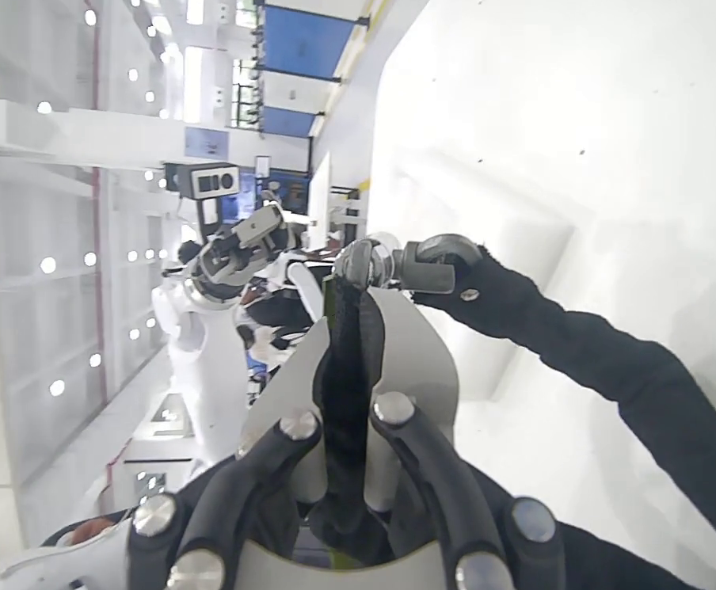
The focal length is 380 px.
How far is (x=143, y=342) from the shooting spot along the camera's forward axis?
5.255 m

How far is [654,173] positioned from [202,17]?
6820 millimetres

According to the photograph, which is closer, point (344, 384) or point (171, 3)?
point (344, 384)

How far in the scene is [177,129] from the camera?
4.524 m

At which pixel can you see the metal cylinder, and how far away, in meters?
(366, 259), 0.124 meters

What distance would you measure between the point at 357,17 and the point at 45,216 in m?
3.839

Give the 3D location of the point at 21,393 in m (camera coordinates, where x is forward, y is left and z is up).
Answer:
(3.518, 3.400, -0.978)

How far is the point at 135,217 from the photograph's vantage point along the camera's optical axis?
16.720 ft

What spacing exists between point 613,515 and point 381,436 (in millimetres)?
202

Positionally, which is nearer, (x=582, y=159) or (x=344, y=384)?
(x=344, y=384)

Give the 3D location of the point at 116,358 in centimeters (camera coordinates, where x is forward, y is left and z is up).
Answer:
(486.1, 323.7, -84.2)

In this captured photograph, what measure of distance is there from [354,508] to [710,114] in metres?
0.223

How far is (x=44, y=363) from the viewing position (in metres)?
3.866

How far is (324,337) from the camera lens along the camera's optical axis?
0.369 ft

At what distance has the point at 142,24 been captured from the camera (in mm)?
5182

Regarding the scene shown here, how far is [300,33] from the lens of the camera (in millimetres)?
3869

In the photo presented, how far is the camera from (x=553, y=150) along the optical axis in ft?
0.874
